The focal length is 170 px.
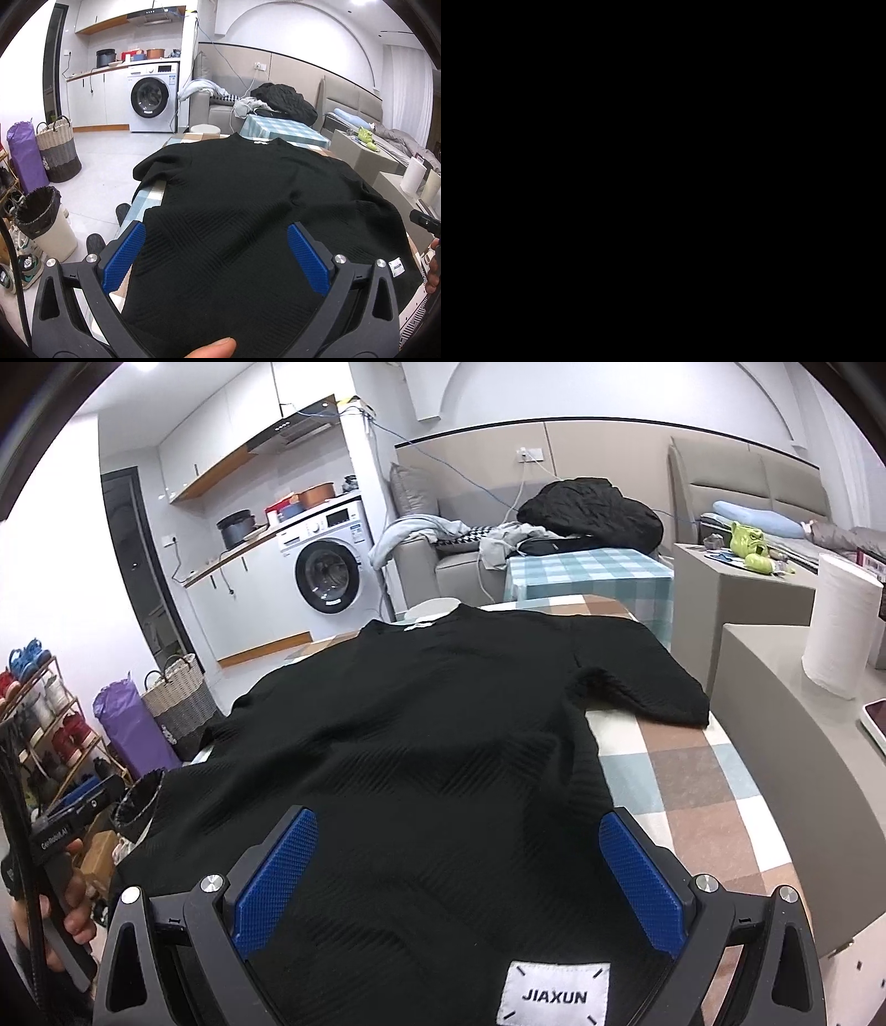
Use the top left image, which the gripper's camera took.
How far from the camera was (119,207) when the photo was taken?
105.6 cm

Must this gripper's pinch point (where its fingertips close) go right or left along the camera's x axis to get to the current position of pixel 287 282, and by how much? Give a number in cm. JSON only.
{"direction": "right", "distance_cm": 12.2}

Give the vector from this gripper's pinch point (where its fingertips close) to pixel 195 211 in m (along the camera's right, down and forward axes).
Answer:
(-0.039, 0.038, 0.193)

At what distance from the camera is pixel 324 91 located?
256.3 cm

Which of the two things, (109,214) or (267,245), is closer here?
(267,245)

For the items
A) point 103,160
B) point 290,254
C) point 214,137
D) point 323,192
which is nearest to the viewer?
point 290,254

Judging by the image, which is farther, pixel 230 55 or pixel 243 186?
pixel 230 55

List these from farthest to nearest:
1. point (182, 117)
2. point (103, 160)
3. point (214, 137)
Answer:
1. point (182, 117)
2. point (103, 160)
3. point (214, 137)

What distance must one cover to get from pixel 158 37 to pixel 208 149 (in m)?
3.043

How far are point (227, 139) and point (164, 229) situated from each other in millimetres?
552

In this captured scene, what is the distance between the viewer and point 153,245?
0.260 metres

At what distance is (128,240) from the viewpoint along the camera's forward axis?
3.54 inches

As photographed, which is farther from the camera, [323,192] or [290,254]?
[323,192]

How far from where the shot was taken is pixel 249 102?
78.29 inches

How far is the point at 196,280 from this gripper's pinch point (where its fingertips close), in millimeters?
173

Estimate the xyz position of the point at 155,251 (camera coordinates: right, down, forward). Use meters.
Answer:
(-0.104, 0.132, 0.255)

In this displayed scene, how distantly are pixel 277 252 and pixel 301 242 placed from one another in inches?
8.84

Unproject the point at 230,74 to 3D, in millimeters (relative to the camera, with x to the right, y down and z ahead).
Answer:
(237, -1663, 2500)

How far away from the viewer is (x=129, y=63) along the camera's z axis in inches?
79.43

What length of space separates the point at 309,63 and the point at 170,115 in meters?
2.729

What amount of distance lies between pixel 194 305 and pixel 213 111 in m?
2.077

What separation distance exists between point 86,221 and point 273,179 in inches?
48.90

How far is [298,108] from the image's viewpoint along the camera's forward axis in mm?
2037

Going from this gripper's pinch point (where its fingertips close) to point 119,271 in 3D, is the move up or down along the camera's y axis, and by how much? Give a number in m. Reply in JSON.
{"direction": "down", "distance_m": 0.021}

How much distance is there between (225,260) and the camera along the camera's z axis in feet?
0.881

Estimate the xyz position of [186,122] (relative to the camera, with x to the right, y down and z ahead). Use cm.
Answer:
(-42.4, -74.1, 233.0)

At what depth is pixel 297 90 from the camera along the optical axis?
2.626 meters
